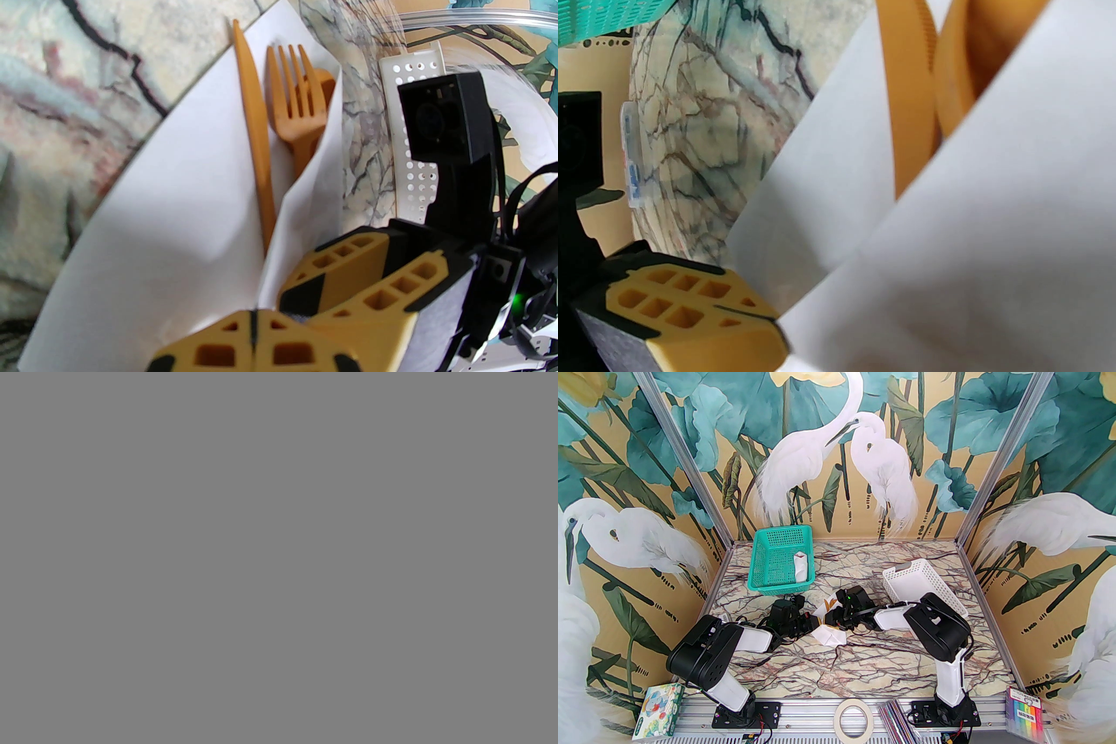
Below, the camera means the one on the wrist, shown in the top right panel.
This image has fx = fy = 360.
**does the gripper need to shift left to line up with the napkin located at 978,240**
No

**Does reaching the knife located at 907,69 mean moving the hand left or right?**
Right

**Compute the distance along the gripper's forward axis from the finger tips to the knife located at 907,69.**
0.021 m

